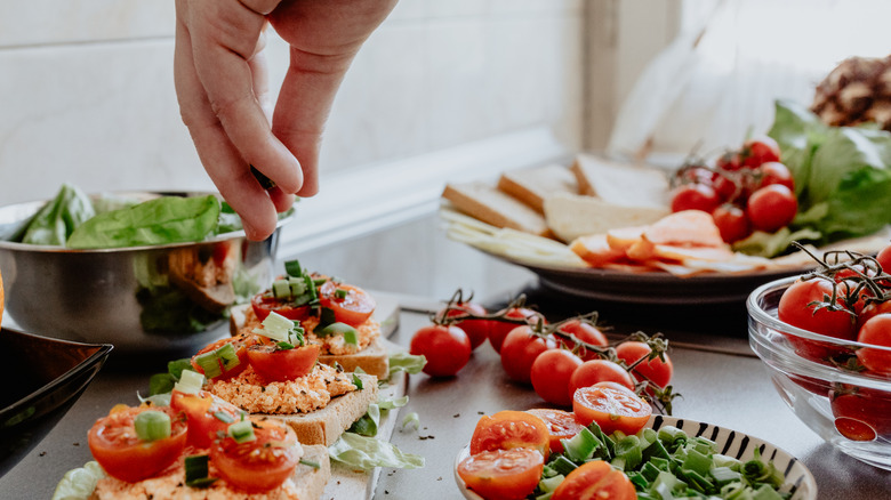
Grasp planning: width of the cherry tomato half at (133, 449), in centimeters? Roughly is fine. 4 centimeters.
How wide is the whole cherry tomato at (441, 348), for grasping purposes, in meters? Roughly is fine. 0.03 meters.
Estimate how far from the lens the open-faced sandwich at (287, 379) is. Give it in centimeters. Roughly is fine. 64 centimeters.
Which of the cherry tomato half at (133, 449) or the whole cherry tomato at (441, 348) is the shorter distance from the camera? The cherry tomato half.
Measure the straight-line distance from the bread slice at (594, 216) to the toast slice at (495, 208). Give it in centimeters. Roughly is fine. 7 centimeters.
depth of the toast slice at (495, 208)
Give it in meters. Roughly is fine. 0.94 meters.
